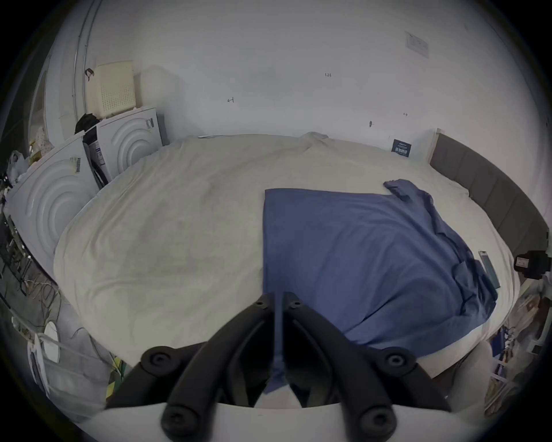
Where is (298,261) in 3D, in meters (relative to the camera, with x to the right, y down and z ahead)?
(0.037, 0.068, 0.269)

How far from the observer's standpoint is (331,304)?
8.48 inches

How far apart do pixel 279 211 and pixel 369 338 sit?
11.58 inches

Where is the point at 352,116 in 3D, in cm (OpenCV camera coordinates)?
(51.5, -70.5, 88.4)

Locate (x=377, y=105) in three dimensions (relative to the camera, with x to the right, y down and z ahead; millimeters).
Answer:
(692, -788, 790)

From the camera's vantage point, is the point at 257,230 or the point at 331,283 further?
the point at 257,230

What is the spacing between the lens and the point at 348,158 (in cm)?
67.5

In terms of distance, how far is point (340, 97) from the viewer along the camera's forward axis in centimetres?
81.4

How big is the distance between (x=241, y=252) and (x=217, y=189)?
0.22 metres

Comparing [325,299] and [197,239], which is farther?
[197,239]

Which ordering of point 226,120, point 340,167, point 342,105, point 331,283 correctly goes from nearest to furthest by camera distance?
point 331,283
point 340,167
point 342,105
point 226,120

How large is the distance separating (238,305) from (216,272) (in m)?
0.07

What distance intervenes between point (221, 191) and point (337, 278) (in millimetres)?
342

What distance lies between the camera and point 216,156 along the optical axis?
62.5 centimetres

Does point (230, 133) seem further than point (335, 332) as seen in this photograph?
Yes

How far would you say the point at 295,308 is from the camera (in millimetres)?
84

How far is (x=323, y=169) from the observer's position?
55.0cm

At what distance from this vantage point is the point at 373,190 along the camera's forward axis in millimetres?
469

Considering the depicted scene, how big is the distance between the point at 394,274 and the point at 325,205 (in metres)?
0.22

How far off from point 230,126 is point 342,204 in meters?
1.03

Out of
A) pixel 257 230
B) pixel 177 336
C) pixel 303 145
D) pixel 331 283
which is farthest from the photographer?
pixel 303 145

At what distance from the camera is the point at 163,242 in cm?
28.1

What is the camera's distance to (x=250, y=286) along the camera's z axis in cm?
23.5
